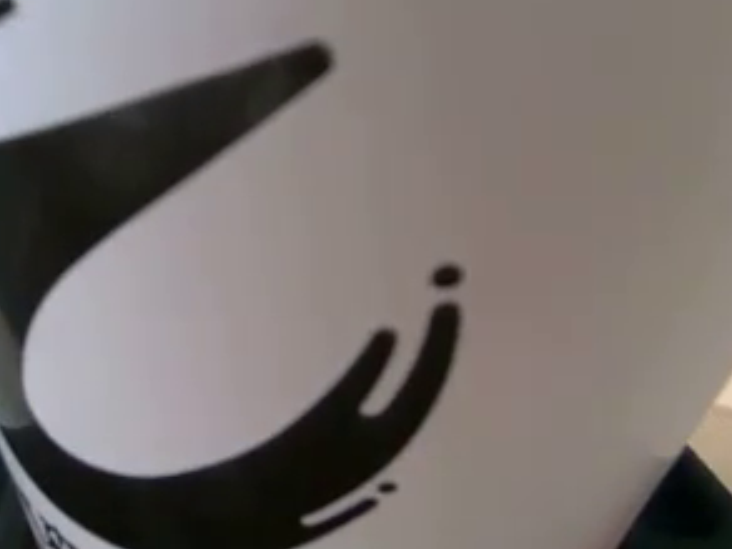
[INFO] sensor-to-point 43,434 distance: 6.0 centimetres
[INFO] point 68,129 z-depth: 4.7 centimetres
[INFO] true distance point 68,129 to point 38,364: 1.9 centimetres
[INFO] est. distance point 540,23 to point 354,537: 3.8 centimetres
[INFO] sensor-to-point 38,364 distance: 5.7 centimetres
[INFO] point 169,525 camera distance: 6.2 centimetres
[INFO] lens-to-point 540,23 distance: 4.6 centimetres
